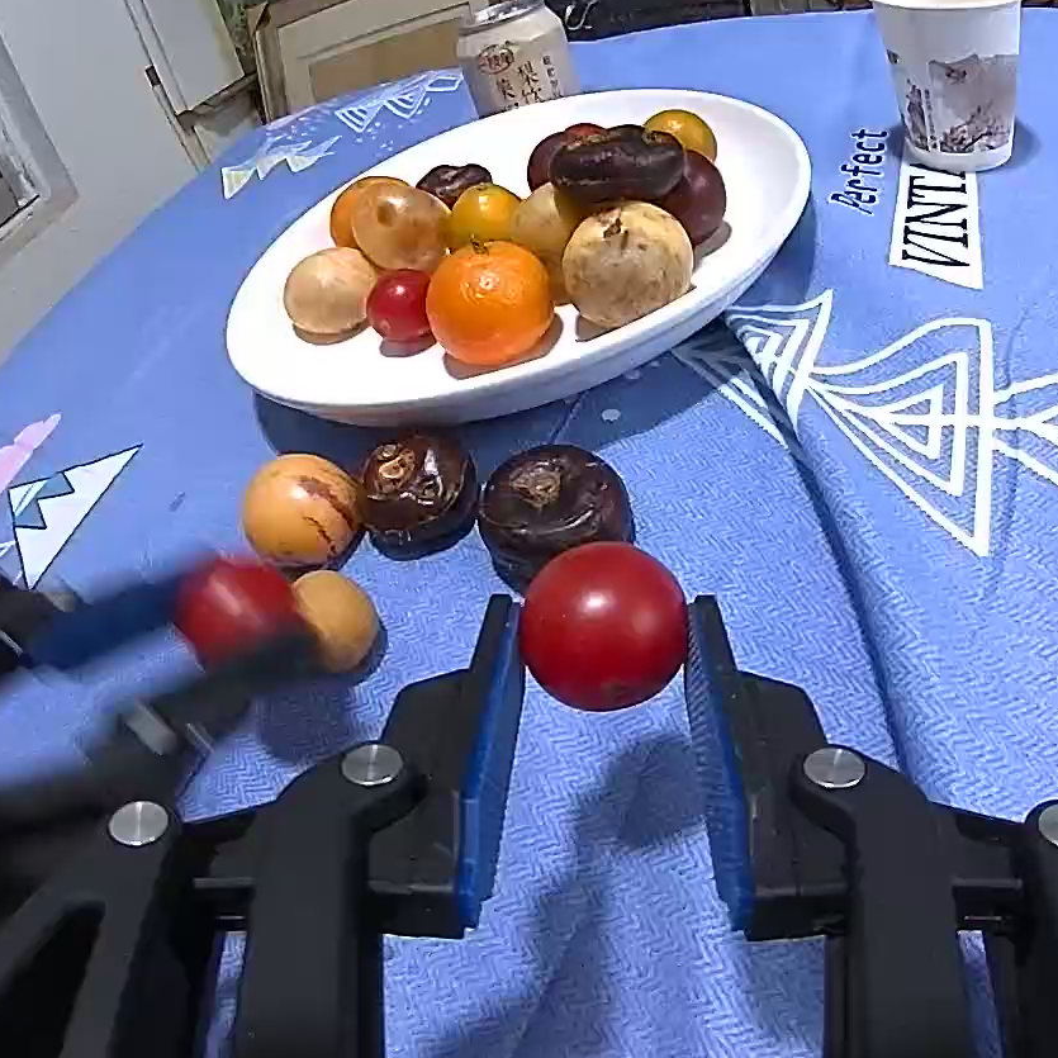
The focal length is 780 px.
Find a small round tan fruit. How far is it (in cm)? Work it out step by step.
Location: (625, 257)
Endpoints: (567, 288), (686, 234)
Span in pixels = sqrt((686 - 567)^2 + (288 - 234)^2) = 131 px
Physical span ≈ 4.4 cm
Depth = focal length * physical span / span in pixels = 780 * 4.4 / 131 = 26.2 cm
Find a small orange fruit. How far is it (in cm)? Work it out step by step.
Location: (490, 293)
Endpoints: (427, 304), (553, 304)
Span in pixels = 553 - 427 = 126 px
Physical span ≈ 4.5 cm
Depth = focal length * physical span / span in pixels = 780 * 4.5 / 126 = 27.9 cm
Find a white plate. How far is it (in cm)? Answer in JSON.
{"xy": [456, 395], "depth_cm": 22.7}
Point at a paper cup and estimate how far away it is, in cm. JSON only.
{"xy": [949, 23], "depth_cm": 27.0}
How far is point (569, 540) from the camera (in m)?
0.20
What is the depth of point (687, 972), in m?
0.13
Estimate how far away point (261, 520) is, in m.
0.23
